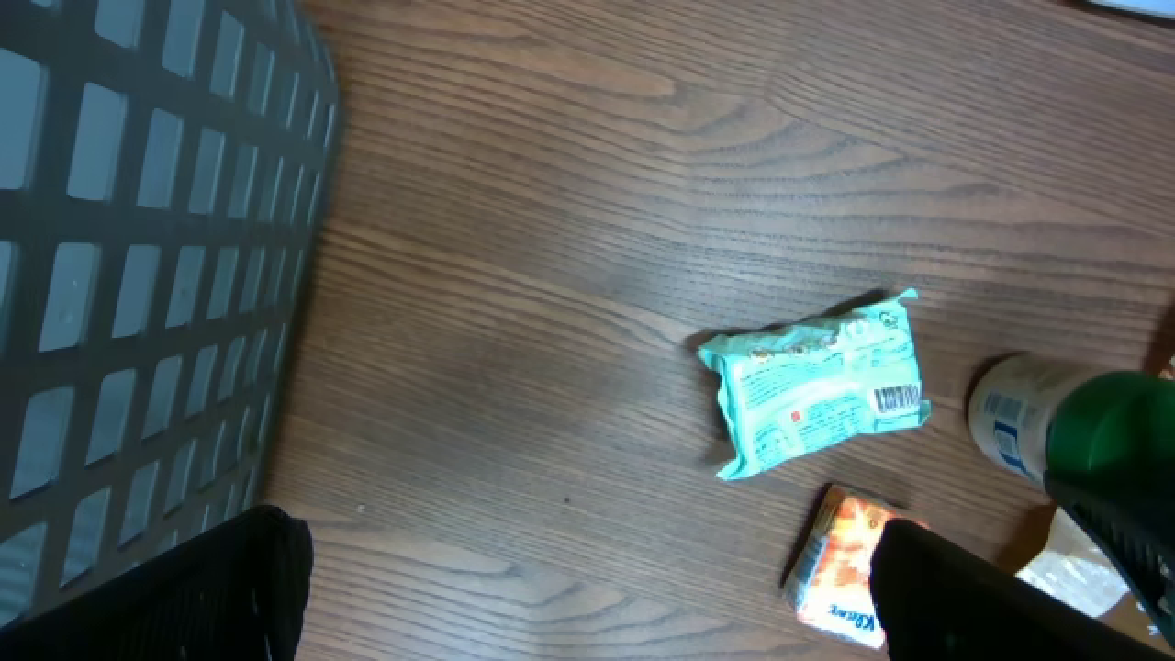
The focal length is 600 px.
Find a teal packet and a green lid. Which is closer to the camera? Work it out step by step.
Teal packet: at (821, 382), depth ≈ 31.1 cm
Green lid: at (1111, 432), depth ≈ 25.4 cm
Depths: 25.4 < 31.1
Closer to the camera: green lid
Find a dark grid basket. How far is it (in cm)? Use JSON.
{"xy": [173, 116], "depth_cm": 16.0}
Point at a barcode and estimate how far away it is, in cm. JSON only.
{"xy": [895, 397], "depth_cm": 31.8}
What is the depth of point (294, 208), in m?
0.259
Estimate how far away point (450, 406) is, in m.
0.335
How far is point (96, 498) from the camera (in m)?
0.167
